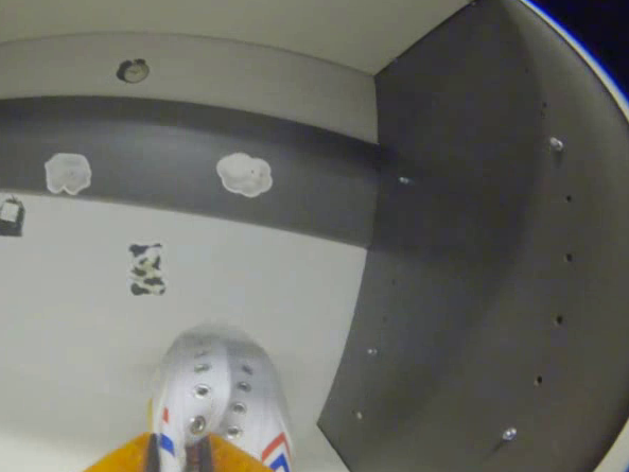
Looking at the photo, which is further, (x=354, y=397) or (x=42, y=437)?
(x=354, y=397)

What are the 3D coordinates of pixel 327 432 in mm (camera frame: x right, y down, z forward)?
(29, 209, 285)

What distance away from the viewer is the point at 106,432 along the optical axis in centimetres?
19.1

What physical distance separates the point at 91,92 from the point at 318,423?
1.479 feet

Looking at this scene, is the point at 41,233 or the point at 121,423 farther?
the point at 41,233

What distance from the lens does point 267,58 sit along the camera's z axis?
1.087 ft

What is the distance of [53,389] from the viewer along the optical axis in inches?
8.59

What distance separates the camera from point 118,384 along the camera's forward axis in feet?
0.820

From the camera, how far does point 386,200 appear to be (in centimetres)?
32.5

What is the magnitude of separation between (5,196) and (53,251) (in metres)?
0.086

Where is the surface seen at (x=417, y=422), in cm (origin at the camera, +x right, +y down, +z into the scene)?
(8.0, 12.6, 18.7)

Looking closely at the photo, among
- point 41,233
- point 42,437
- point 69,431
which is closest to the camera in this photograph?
point 42,437

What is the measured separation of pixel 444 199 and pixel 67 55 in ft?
1.275

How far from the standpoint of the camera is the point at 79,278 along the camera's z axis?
0.247 meters

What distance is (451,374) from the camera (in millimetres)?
181

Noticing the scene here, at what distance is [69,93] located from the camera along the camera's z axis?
253mm

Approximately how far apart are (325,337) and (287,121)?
9.50 inches

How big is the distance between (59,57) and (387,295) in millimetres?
422

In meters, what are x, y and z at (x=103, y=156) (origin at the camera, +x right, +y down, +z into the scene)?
(-0.183, -0.092, 0.263)

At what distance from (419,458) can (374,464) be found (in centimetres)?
5.1

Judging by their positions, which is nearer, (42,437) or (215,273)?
(42,437)

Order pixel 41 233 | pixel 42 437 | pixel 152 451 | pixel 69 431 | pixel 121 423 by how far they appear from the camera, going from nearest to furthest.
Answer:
pixel 152 451 < pixel 42 437 < pixel 69 431 < pixel 121 423 < pixel 41 233

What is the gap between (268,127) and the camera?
1.053 feet
